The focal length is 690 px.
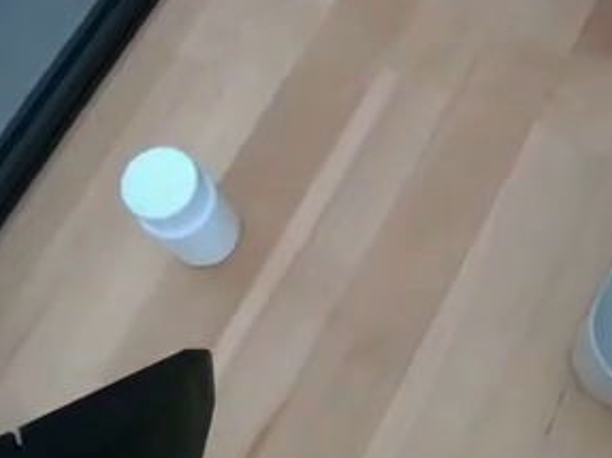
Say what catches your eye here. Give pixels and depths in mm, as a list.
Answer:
- bottle (180, 209): 322 mm

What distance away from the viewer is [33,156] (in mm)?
418

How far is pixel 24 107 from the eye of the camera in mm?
419

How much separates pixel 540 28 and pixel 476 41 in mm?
39

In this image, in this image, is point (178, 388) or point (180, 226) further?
point (180, 226)

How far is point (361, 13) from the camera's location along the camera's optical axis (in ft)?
1.40

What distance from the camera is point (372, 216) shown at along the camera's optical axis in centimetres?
38.0

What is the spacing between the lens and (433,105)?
0.40 metres

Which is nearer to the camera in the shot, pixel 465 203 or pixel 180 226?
pixel 180 226

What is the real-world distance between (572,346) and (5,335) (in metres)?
0.30

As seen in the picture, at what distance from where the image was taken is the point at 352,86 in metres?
0.41

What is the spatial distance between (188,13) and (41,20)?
4.197 ft

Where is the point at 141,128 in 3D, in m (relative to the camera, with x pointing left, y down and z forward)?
(0.095, -0.058, 0.422)

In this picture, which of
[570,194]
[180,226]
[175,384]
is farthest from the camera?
[570,194]

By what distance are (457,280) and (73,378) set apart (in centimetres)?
21.0

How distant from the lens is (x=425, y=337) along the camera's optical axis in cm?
35.2

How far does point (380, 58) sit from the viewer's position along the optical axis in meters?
0.41

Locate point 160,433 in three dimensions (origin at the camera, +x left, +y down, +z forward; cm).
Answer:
(1.9, 2.7, 9.1)
